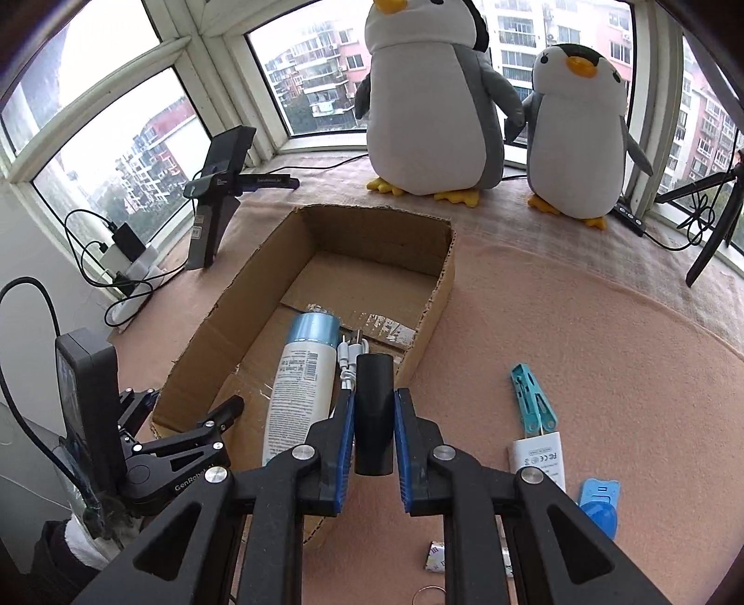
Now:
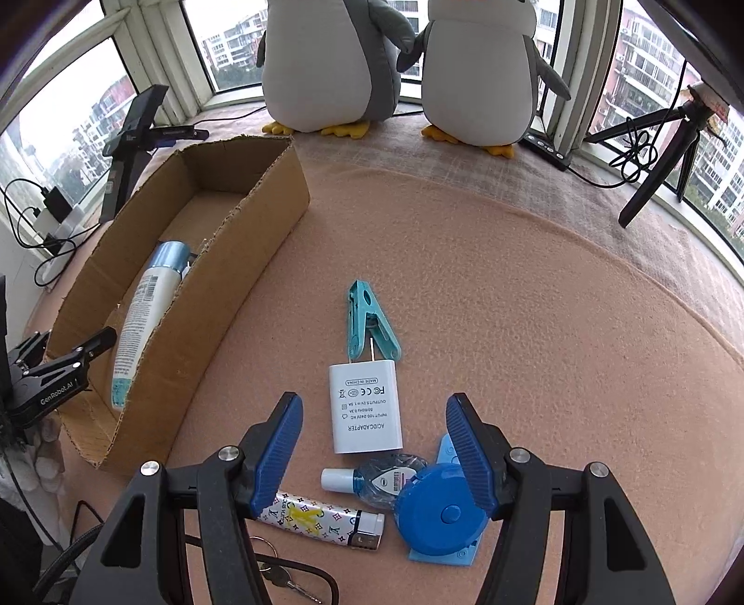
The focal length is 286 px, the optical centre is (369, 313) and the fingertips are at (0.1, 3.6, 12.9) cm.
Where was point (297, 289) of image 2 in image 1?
[462, 369]
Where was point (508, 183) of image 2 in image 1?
[605, 256]
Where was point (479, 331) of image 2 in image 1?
[603, 398]
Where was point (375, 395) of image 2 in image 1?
[550, 460]
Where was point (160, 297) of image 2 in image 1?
[323, 376]
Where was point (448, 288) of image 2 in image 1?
[581, 364]
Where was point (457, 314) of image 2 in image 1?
[588, 386]
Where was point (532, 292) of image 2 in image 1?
[634, 361]
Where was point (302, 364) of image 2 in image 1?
[476, 438]
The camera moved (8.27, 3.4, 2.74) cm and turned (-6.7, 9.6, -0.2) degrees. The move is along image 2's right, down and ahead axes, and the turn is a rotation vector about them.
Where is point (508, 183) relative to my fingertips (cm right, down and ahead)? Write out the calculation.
Match in image 1: (605, 256)
Lens distortion: too large to triangulate
Depth by eye ~ 21.7 cm
Right of the camera ~ 12.6 cm
Down from the camera ~ -11.9 cm
Offset = (right, down, depth) - fingertips = (12.6, -11.9, 21.7) - (0.1, 3.6, 12.9) = (12.5, -15.5, 8.8) cm
If I closed now, would that point be between the fingertips? no
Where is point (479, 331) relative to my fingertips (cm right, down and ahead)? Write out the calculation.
Match in image 1: (603, 398)
Lens distortion: too large to triangulate
Depth by eye ~ 15.9 cm
Right of the camera ~ 6.5 cm
Down from the camera ~ 1.0 cm
Offset = (right, down, depth) - fingertips = (6.5, 1.0, 15.9) - (0.1, 3.6, 12.9) = (6.4, -2.6, 3.0) cm
If I closed now, would that point be between the fingertips? no
